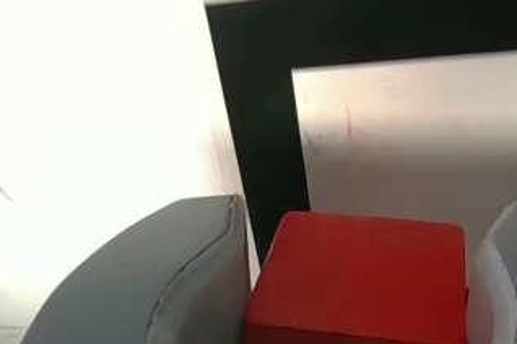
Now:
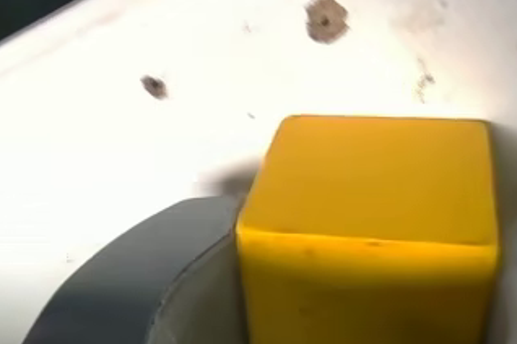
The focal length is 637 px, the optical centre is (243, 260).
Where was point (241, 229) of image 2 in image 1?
moved
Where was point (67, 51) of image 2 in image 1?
out of view
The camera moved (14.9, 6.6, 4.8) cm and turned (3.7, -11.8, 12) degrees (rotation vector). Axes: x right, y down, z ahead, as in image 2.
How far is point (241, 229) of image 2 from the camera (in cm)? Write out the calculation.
Same point in image 1: it moved, so can't triangulate
Depth by eye ~ 10.1 cm
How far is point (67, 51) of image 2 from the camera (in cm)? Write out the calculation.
Same point in image 1: out of view, so can't triangulate
Depth by eye ~ 13.3 cm
